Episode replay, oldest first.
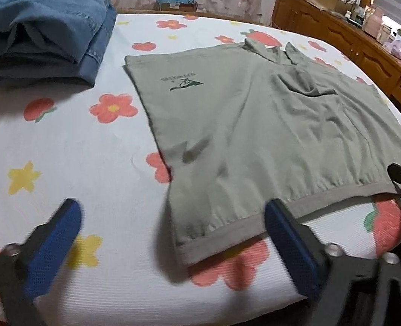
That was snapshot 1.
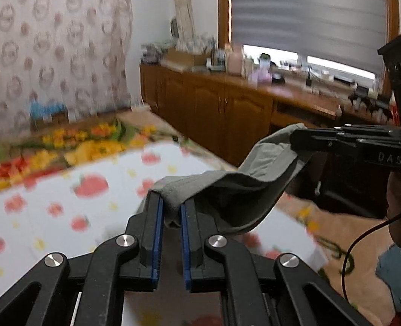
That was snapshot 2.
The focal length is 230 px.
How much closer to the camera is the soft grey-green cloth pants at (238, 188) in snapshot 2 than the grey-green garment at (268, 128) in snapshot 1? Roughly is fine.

7 centimetres

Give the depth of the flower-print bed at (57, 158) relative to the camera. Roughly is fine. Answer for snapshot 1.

15 centimetres

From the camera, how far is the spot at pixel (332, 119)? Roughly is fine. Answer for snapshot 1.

24 centimetres

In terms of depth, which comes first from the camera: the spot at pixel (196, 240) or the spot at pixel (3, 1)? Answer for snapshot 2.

the spot at pixel (196, 240)

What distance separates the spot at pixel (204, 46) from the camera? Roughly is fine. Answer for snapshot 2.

186 centimetres

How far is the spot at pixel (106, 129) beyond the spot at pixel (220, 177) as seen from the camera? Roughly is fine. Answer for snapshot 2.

122 centimetres

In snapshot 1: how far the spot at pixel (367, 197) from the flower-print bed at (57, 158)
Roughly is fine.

28 centimetres

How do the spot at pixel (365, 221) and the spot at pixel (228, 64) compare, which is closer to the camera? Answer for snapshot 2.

the spot at pixel (365, 221)

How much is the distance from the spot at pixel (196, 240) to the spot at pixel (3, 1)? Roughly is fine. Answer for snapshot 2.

225 centimetres

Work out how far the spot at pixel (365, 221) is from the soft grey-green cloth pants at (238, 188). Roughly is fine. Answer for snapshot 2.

89 centimetres

